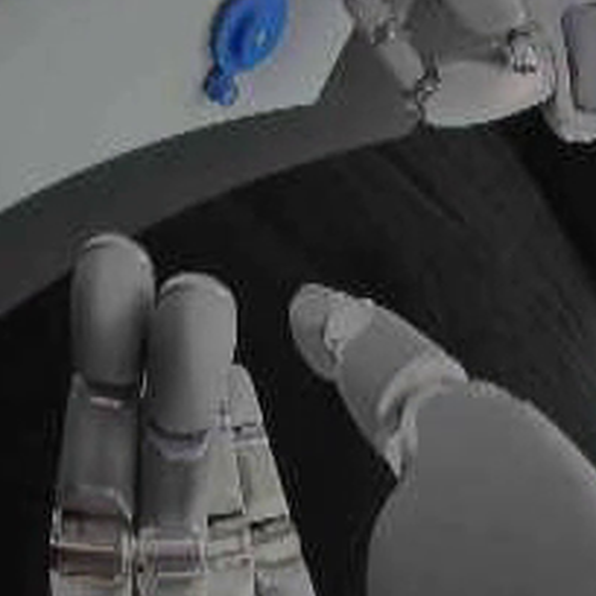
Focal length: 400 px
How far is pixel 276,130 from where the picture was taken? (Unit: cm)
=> about 43.6 cm
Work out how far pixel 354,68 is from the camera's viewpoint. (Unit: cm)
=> about 46.1 cm
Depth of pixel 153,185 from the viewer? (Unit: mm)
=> about 335 mm
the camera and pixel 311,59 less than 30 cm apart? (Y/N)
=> N
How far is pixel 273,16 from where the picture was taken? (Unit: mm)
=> about 266 mm
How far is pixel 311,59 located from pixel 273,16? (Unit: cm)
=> about 11.3 cm
